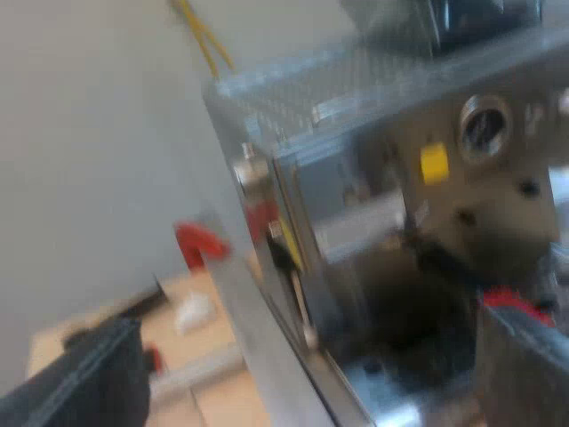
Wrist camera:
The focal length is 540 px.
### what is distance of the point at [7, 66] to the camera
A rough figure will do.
around 74 cm

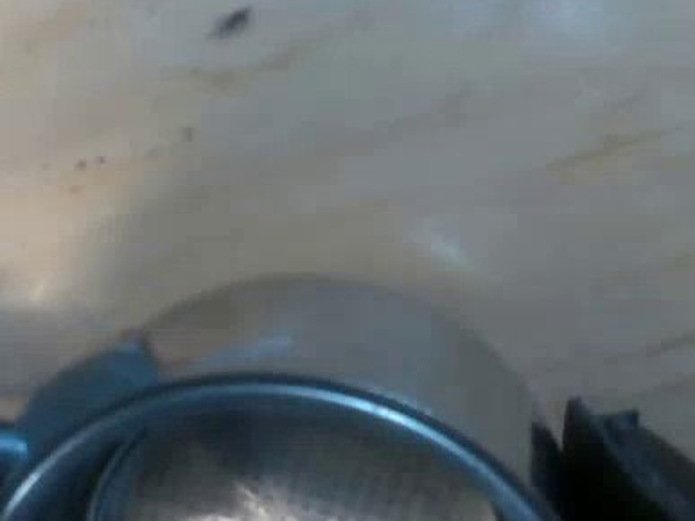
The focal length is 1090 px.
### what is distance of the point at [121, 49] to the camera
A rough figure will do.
around 12 cm

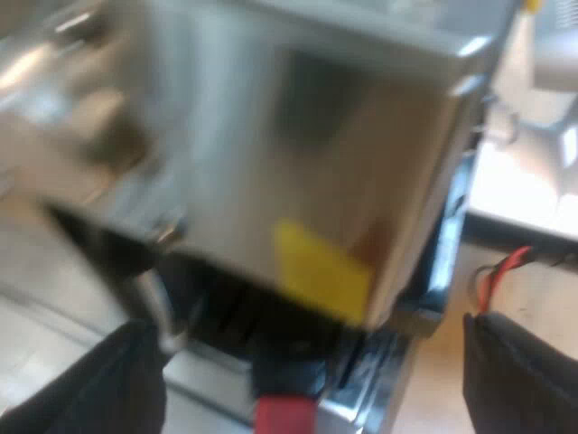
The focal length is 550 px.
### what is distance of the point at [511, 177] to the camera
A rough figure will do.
around 46 cm

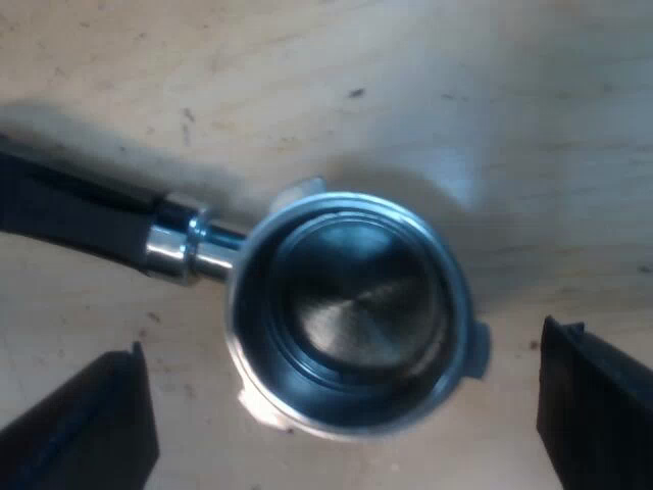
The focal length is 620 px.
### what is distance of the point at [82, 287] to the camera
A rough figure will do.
around 21 cm

